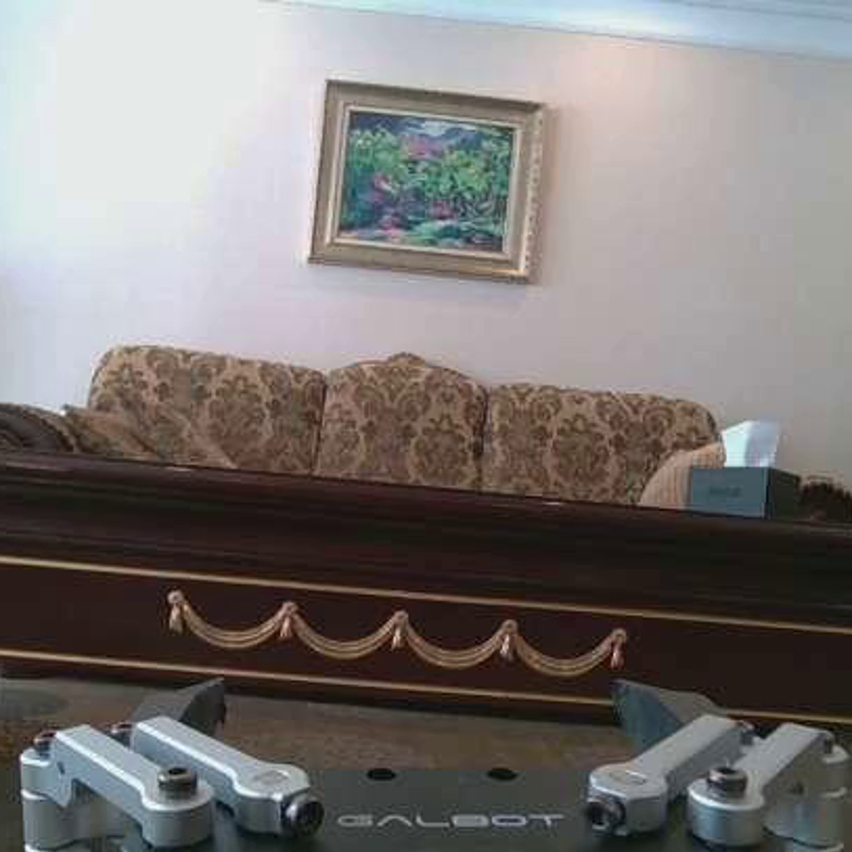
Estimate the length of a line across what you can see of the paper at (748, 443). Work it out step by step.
Real span ≈ 7.2 cm
Opposite edges: (725, 443), (777, 443)
Apparent span = 777 - 725 = 52 px
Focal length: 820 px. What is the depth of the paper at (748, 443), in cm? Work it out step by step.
Distance from the camera = focal length * real span / apparent span = 820 * 7.2 / 52 = 113.5 cm
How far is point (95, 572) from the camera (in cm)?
79.3
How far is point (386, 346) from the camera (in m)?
2.919
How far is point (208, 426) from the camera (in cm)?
256.3
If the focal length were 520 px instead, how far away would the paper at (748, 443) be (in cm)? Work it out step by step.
Distance from the camera = focal length * real span / apparent span = 520 * 7.2 / 52 = 72.0 cm
